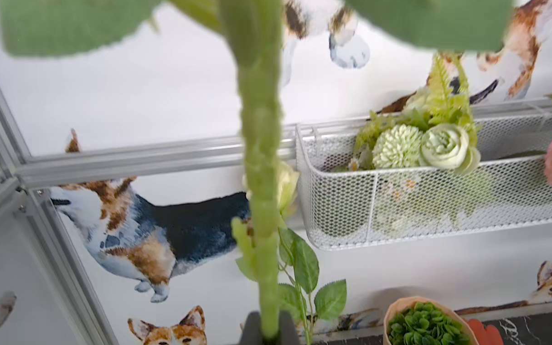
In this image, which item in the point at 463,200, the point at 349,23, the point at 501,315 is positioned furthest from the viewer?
the point at 501,315

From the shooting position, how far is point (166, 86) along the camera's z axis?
0.39 m

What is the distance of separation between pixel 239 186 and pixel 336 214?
176mm

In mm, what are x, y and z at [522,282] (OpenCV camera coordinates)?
(505, 210, 646)

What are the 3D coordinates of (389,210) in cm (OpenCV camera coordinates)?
(12.8, 3.9, 34.9)

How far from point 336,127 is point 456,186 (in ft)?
0.52

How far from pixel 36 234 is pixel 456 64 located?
24.60 inches

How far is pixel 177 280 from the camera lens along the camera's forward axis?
54.5cm

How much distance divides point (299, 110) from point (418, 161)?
0.549 ft

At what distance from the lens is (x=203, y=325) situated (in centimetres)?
60.2

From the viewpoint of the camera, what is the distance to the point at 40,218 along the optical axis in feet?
1.44

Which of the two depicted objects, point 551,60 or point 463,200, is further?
point 551,60

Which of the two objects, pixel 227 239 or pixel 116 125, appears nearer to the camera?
pixel 116 125

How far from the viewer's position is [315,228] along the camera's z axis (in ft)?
1.17

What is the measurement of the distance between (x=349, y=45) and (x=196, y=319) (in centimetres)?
52.3

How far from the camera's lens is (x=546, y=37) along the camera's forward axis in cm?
41.2

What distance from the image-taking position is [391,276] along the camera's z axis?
595 mm

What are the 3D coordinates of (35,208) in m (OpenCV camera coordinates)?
(-0.340, 0.046, 0.429)

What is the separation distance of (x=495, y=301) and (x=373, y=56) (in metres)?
0.58

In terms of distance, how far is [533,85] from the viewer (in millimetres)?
443

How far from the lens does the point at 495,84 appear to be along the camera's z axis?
1.429ft

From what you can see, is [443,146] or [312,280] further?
[312,280]

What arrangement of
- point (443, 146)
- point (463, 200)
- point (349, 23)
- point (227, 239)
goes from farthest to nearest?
point (227, 239)
point (349, 23)
point (463, 200)
point (443, 146)
